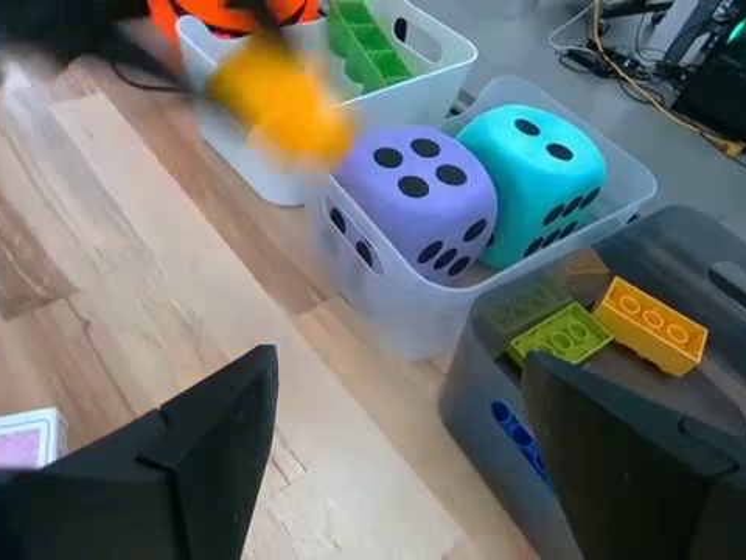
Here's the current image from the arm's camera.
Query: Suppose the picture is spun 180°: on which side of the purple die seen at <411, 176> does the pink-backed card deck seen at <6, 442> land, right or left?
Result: Right
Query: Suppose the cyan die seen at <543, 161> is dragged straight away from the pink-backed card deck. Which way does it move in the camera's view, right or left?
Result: Right
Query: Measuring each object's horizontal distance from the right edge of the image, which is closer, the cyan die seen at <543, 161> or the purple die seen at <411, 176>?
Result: The cyan die
